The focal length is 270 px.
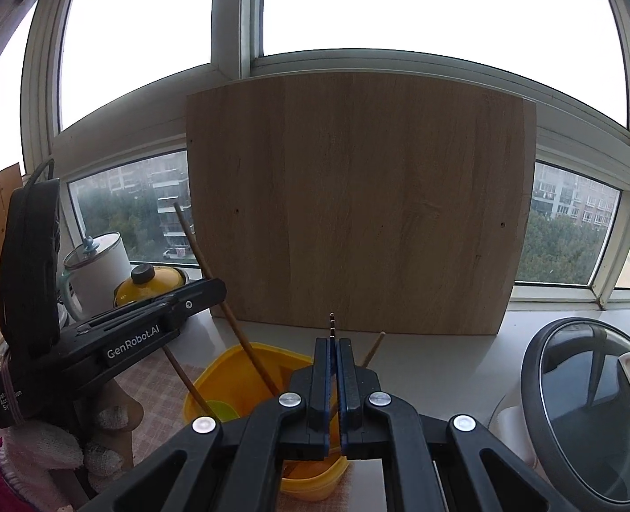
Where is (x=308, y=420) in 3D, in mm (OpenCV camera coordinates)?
(-2, 48, 70)

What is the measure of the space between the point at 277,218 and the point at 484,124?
0.34m

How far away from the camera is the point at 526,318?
43.9cm

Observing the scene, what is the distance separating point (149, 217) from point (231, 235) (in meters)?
0.33

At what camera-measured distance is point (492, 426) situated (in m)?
0.22

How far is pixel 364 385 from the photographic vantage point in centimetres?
8.6

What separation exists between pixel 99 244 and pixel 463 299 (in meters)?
0.77

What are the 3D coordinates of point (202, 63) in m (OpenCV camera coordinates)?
(-0.208, -0.354, 0.379)

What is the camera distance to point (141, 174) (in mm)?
542

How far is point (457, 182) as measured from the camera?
341 millimetres

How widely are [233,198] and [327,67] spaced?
0.27m

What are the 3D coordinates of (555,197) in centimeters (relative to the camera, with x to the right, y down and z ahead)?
(50.7, -13.5, 40.3)

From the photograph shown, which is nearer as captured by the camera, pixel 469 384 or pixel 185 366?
pixel 469 384

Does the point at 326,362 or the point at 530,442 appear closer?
the point at 326,362

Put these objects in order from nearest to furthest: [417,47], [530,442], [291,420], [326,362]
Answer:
1. [291,420]
2. [326,362]
3. [530,442]
4. [417,47]

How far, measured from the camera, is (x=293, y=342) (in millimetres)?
444

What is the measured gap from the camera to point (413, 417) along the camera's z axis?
0.215 feet

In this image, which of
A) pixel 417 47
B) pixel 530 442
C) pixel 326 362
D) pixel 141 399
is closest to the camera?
pixel 326 362

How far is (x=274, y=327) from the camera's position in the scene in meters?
0.47

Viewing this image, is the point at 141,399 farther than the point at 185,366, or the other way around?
the point at 185,366

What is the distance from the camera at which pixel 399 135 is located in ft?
1.10

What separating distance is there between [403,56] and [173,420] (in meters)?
0.66

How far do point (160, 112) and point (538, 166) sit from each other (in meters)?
0.73
